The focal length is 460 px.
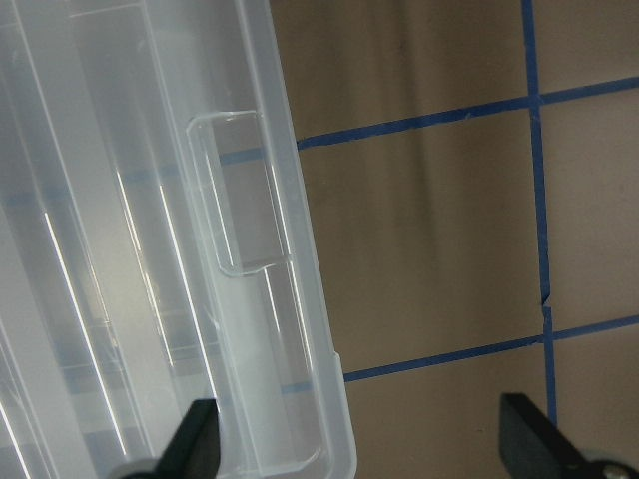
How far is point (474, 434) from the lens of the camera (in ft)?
1.667

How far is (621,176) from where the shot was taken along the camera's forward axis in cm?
44.4

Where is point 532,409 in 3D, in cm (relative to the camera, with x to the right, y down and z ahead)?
(6.0, 4.8, 13.1)

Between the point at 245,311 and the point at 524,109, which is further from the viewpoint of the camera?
the point at 524,109

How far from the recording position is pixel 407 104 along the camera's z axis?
16.34 inches

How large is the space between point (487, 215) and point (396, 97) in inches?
5.60

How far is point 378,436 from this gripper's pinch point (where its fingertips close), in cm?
37.8

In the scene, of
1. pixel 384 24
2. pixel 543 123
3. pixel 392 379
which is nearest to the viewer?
pixel 384 24

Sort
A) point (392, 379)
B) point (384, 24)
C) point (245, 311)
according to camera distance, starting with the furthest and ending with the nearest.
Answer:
point (392, 379), point (384, 24), point (245, 311)

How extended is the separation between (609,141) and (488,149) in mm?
116

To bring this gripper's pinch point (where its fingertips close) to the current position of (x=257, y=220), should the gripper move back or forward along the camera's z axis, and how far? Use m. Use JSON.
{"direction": "forward", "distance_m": 0.207}

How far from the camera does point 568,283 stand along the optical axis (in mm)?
469

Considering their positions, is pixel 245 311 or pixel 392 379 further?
pixel 392 379

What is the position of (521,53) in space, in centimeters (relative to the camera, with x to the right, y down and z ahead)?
(17.7, -16.5, 41.0)

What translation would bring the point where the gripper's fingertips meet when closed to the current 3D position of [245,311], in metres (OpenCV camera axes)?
(-0.071, -0.002, 0.200)

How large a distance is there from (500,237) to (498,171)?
6.4 cm

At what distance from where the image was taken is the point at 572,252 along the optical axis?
461 millimetres

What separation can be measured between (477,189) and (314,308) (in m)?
0.247

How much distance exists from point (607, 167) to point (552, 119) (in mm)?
74

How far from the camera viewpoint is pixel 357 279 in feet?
1.489

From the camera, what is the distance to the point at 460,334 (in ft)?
1.561

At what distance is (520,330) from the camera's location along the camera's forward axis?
0.479 meters

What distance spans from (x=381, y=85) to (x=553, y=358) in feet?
1.099

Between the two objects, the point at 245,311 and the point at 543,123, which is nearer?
the point at 245,311

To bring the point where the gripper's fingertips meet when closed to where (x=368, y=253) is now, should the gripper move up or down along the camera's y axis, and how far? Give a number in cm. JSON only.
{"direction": "up", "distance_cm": 4.4}

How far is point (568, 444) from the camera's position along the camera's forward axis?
0.373 ft

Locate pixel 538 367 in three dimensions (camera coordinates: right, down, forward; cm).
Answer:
(23.0, 13.6, 49.2)
